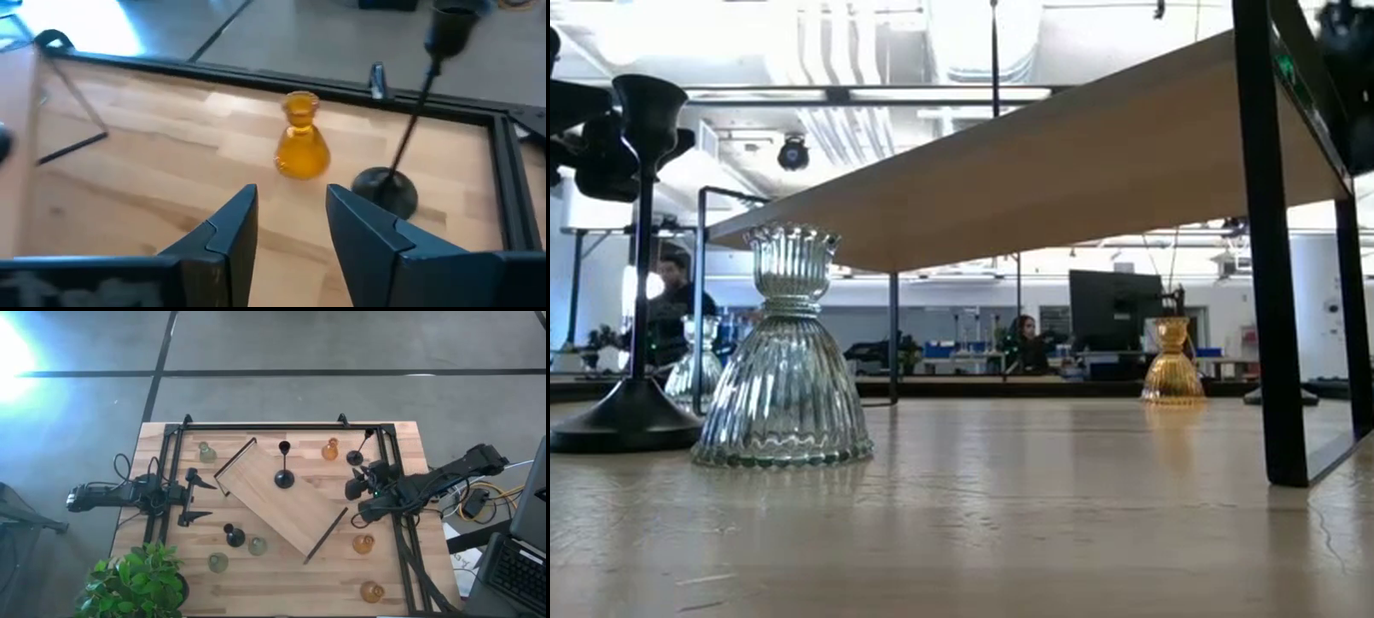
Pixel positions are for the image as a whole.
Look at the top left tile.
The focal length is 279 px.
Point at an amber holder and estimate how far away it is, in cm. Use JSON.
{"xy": [302, 146], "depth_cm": 31.3}
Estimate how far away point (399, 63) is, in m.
1.835
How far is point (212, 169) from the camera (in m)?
0.359
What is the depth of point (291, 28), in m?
2.299
